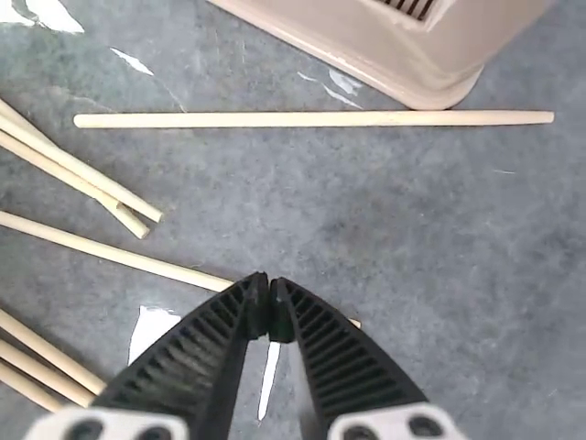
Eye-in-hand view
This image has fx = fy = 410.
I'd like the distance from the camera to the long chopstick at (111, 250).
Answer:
About 7.2 in.
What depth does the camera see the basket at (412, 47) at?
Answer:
5.2 in, roughly.
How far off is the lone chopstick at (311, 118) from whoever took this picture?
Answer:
About 6.8 in from the camera.
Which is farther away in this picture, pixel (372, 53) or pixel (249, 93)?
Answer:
pixel (249, 93)
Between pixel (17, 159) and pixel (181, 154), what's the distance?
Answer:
Best guess: 3.0 in.
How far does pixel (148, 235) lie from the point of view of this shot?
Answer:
7.2 in.
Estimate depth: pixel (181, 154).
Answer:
7.1 in from the camera.
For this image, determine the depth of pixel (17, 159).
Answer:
Pixel (17, 159) sits about 7.4 in away.
